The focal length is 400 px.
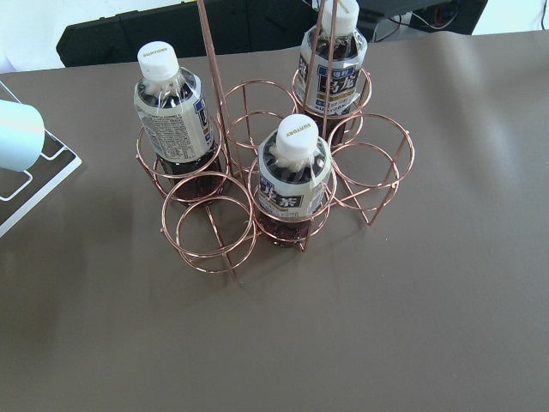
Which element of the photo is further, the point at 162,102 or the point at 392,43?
the point at 392,43

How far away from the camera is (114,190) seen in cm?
51.2

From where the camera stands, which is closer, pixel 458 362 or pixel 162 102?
pixel 162 102

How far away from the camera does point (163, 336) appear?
44.1 centimetres

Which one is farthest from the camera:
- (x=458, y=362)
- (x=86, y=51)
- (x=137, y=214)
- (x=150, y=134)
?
(x=86, y=51)

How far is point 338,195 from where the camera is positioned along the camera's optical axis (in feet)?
1.669

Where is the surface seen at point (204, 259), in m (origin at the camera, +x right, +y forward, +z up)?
(-0.084, 0.475, -0.061)

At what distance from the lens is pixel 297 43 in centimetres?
69.3

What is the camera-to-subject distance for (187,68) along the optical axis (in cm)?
59.2

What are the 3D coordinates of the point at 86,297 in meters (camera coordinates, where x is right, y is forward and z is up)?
(-0.217, 0.458, -0.102)

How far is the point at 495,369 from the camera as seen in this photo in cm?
42.5

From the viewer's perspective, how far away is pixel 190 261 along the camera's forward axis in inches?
18.61

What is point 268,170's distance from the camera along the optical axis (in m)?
0.320

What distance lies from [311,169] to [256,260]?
19.0 cm

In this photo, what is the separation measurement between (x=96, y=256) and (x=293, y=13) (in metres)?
0.469

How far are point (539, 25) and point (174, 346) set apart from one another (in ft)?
2.840

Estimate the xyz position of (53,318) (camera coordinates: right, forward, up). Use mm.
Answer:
(-250, 449, -124)

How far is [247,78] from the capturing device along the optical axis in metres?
0.584

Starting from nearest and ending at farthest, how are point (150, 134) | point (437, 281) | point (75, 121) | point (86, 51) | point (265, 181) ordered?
1. point (265, 181)
2. point (150, 134)
3. point (437, 281)
4. point (75, 121)
5. point (86, 51)

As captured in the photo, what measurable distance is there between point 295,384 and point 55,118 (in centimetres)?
47.3

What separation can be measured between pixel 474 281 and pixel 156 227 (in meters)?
0.384

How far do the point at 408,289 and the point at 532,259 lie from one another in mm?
157

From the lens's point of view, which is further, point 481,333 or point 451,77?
point 451,77
